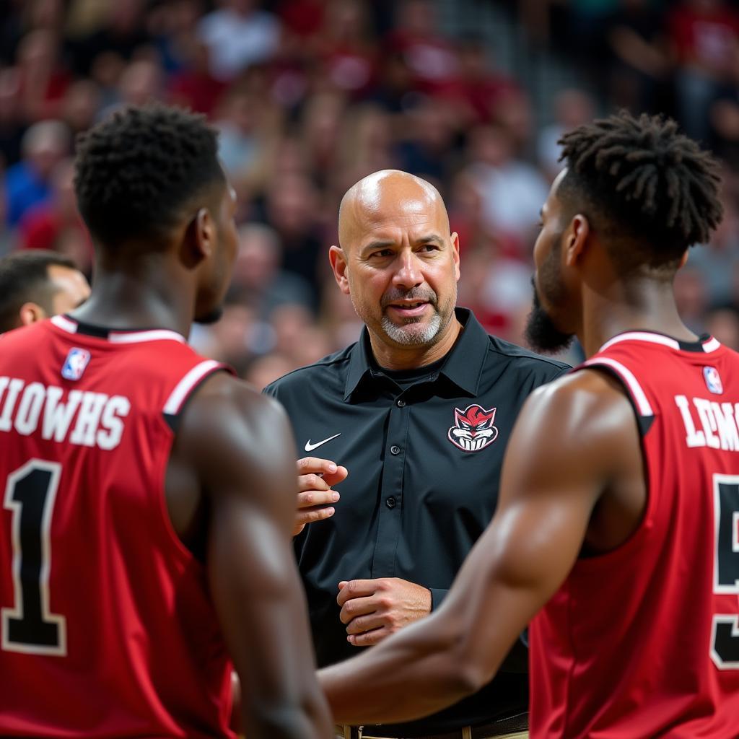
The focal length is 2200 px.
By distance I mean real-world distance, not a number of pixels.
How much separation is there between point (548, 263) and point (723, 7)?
16681mm

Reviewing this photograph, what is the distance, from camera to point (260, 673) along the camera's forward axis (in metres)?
3.97

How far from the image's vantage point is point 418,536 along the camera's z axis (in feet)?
21.0

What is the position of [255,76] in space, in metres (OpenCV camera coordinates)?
(-0.96, -2.48, 18.64)

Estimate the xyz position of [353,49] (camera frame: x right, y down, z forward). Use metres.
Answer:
(-0.14, -2.83, 19.46)

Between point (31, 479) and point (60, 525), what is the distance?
0.11 metres

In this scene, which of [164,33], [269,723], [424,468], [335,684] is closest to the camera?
[269,723]

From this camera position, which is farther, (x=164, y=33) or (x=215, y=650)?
(x=164, y=33)

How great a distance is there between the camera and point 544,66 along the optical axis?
21857 millimetres

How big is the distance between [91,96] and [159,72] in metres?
1.07

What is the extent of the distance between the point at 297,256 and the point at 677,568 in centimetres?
1268

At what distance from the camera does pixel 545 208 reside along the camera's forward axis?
203 inches

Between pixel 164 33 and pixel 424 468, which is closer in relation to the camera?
pixel 424 468

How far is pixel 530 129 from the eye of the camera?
68.0 feet

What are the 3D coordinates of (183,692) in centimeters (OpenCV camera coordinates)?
(-35, 62, 420)

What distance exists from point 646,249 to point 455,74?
15509mm

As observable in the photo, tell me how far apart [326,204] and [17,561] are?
13.6 m

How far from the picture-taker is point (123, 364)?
14.1 ft

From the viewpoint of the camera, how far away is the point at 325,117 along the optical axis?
17.9m

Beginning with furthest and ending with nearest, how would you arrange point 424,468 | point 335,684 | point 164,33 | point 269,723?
point 164,33 → point 424,468 → point 335,684 → point 269,723

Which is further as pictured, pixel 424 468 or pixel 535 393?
pixel 424 468

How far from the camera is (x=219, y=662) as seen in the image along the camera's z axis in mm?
4351

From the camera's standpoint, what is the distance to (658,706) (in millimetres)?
4427
